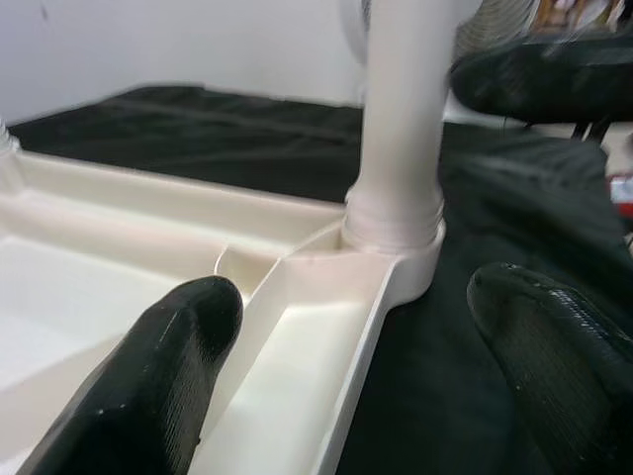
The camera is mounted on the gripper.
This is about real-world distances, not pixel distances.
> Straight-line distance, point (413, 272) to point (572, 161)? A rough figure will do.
10 inches
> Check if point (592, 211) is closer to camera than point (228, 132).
Yes
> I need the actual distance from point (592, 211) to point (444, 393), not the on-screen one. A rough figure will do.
8 inches
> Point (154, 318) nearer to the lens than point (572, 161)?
Yes
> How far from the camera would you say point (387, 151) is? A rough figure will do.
7 inches
